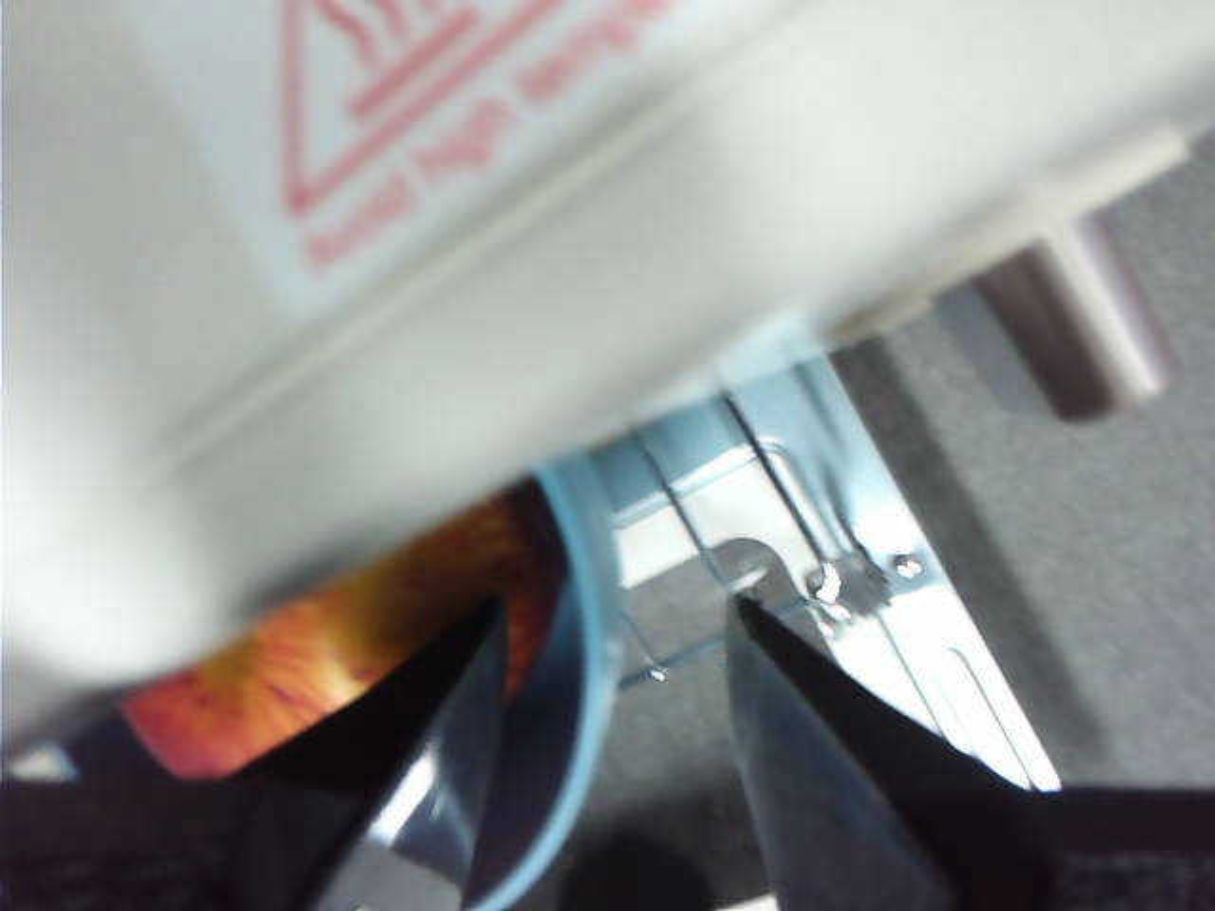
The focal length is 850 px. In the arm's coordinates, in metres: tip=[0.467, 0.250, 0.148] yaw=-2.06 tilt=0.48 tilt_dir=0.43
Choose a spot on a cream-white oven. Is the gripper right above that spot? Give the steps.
Cream-white oven: pixel (568, 226)
Spot straight below the gripper: (621, 617)
Offset right in the image: about 0.028 m, after correcting for the viewing angle (in raw pixels, the point is left of the landing spot)
Offset up in the image: about 0.045 m
Image right, in the arm's axes = (cos(yaw), sin(yaw)) = (cos(-2.06), sin(-2.06)) = (-0.470, -0.883)
Image up, in the arm's axes = (-sin(yaw), cos(yaw)) = (0.883, -0.470)
Move = offset right * image right + offset up * image up = 0.028 * (-0.470, -0.883) + 0.045 * (0.883, -0.470) = (0.027, -0.046) m
Target = tip + move = (0.467, 0.250) + (0.027, -0.046) = (0.494, 0.204) m
Distance to move = sqrt(0.027^2 + (-0.046)^2) = 0.053 m
Lined up (within 0.02 m)? 0.053 >= 0.02, so no
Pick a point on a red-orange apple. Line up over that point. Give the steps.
Red-orange apple: pixel (333, 638)
Spot straight below the gripper: (621, 617)
Offset right in the image: about -0.034 m
Offset up in the image: about -0.001 m
Image right, in the arm's axes = (cos(yaw), sin(yaw)) = (cos(-2.06), sin(-2.06)) = (-0.470, -0.883)
Image up, in the arm's axes = (-sin(yaw), cos(yaw)) = (0.883, -0.470)
Move = offset right * image right + offset up * image up = -0.034 * (-0.470, -0.883) + (-0.001) * (0.883, -0.470) = (0.015, 0.030) m
Target = tip + move = (0.467, 0.250) + (0.015, 0.030) = (0.482, 0.280) m
Distance to move = sqrt(0.015^2 + 0.030^2) = 0.034 m
Lined up already (within 0.02 m)? 0.034 >= 0.02, so no
